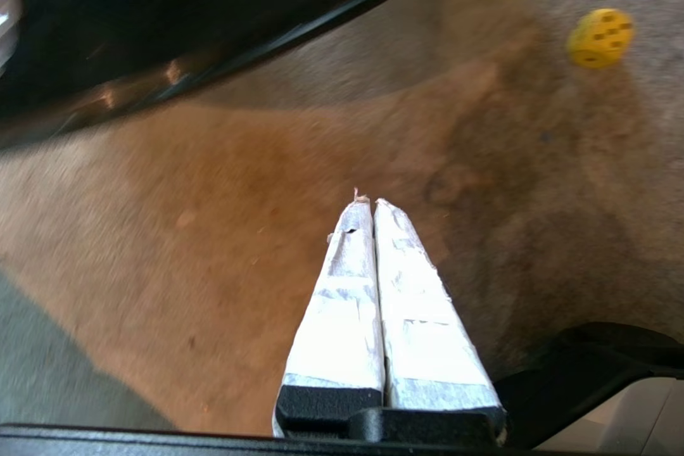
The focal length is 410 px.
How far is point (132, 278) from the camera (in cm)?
57.0
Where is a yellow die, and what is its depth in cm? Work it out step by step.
Location: (600, 38)
Edges: (578, 24), (623, 52)
Span in pixels = sqrt((623 - 578)**2 + (52 - 24)**2) = 53 px
True span ~ 6.3 cm
Distance from the camera = focal length * true span / span in pixels = 410 * 6.3 / 53 = 48.7 cm
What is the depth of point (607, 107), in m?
0.531
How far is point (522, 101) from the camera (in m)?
0.534
